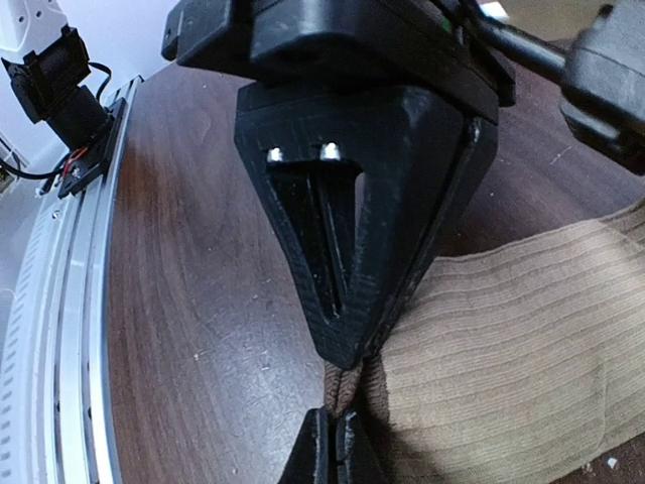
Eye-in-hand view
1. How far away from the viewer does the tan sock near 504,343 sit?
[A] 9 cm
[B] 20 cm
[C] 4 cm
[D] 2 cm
A
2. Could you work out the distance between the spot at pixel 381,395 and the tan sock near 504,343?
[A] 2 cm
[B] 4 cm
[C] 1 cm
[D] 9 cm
B
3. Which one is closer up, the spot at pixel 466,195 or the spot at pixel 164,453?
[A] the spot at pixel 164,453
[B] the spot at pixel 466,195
B
